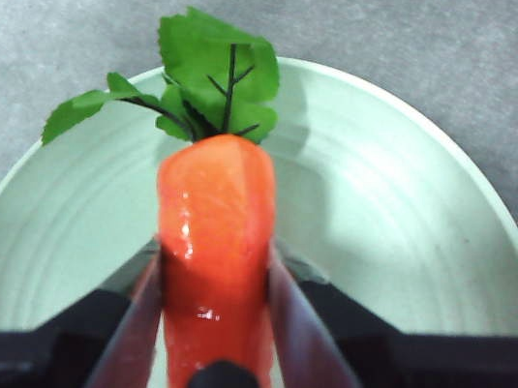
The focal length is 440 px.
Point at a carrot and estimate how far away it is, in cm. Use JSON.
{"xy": [215, 183], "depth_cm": 12.0}
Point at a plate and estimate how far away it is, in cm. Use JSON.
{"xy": [383, 202], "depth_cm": 15.8}
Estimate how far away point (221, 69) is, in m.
0.140
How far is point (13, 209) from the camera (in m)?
0.190
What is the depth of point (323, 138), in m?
0.177
